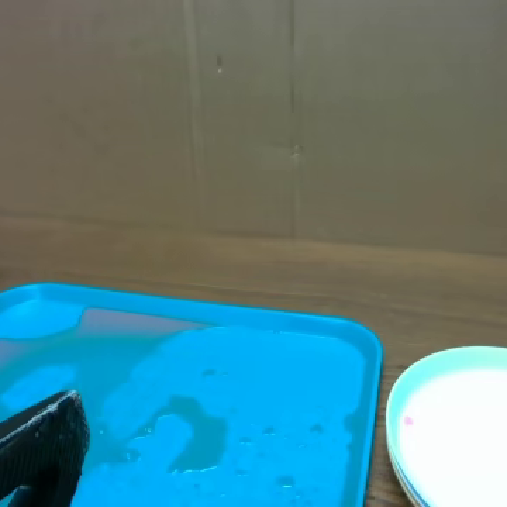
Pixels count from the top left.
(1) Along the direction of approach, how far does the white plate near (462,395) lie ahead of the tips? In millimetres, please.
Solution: That'd be 201 mm.
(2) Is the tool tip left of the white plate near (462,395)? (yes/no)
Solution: yes
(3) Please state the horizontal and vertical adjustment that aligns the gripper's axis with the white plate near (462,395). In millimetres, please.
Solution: Move the gripper 121 mm right and 174 mm down.
